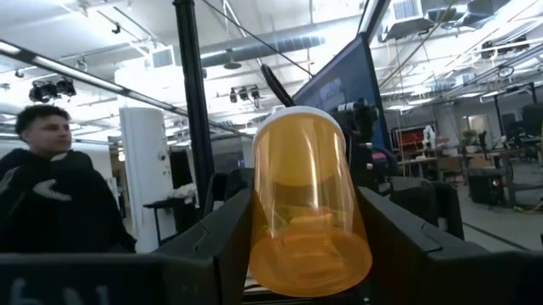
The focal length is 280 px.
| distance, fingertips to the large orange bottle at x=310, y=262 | 30 mm. |
